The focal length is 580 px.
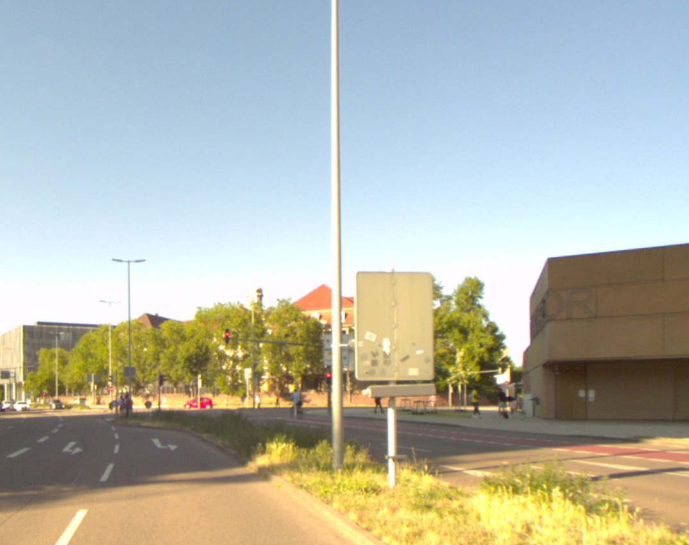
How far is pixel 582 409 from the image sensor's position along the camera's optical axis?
33369 mm

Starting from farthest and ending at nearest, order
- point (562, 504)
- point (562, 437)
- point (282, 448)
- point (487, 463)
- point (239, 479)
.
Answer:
point (562, 437) > point (487, 463) > point (282, 448) > point (239, 479) > point (562, 504)

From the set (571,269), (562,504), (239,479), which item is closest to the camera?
(562,504)

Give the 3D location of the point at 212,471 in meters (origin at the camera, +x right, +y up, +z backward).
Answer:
(-2.80, -4.22, -12.01)

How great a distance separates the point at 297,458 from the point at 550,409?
2475cm

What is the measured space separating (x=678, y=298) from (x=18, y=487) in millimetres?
28247

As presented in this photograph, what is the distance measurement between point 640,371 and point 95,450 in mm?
26608

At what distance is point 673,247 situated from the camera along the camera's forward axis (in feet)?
101

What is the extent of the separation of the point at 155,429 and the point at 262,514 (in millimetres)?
20690

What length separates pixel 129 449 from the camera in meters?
17.0

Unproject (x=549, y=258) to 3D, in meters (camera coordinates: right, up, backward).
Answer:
(8.50, 0.27, -31.44)

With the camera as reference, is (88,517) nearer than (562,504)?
Yes

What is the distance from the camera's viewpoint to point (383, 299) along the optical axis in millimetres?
9320

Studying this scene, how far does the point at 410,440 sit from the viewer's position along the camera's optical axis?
22060 millimetres

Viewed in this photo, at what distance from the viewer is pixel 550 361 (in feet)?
100

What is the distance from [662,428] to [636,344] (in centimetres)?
372

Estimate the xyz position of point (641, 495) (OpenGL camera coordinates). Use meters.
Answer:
(4.56, -3.70, -10.85)

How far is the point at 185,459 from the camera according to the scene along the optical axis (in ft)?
46.8

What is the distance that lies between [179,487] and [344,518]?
4.20 m

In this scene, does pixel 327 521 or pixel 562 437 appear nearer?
pixel 327 521

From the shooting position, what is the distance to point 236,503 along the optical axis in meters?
8.40

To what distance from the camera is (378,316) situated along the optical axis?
9257 mm
